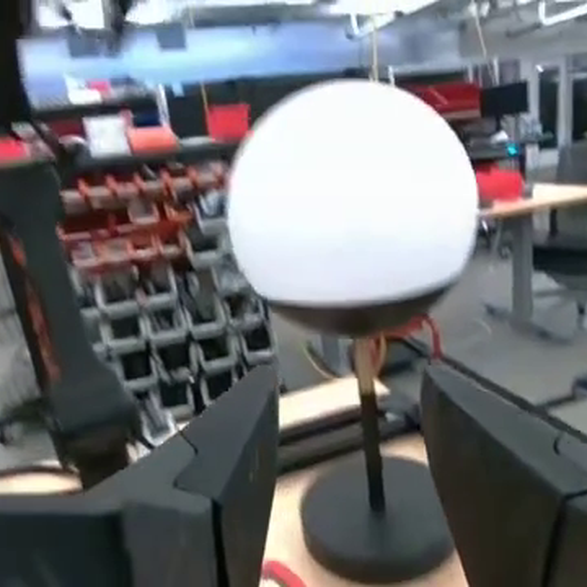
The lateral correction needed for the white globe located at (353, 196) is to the right.
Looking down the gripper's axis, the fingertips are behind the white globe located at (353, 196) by 25.9 centimetres.
